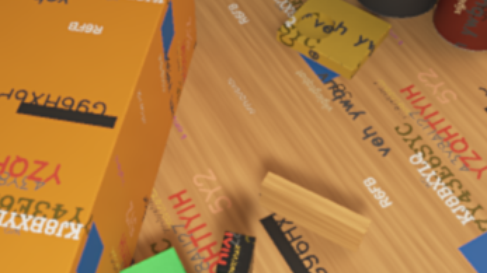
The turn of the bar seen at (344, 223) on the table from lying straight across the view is 29°.
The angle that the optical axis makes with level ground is 55°.
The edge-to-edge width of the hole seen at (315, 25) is 2.7 cm.
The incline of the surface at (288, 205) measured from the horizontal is 89°.
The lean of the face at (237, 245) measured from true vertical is 90°.
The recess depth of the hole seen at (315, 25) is 0.5 cm.
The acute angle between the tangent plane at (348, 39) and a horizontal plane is 0°.
